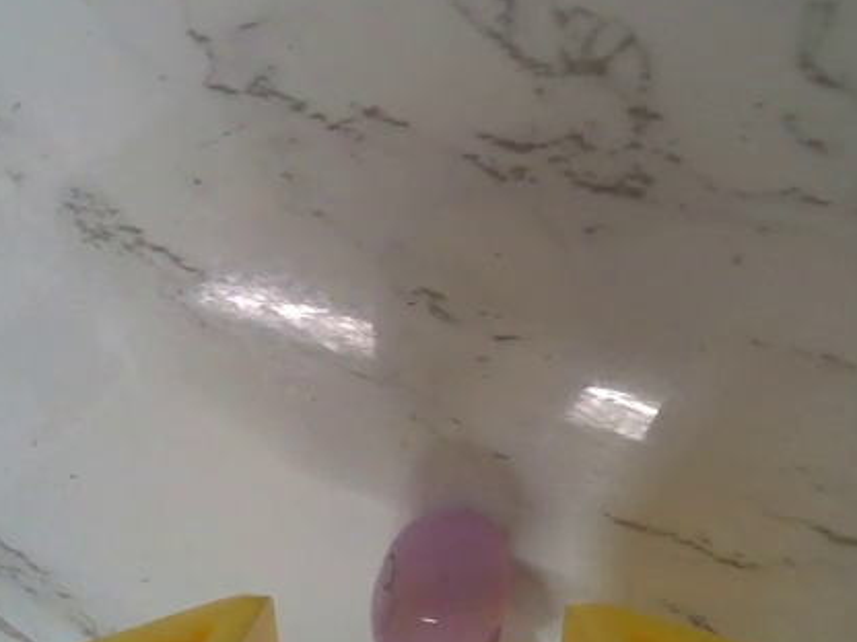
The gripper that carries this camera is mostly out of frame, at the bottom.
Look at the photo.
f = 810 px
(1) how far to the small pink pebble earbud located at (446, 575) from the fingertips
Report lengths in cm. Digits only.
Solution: 0.7
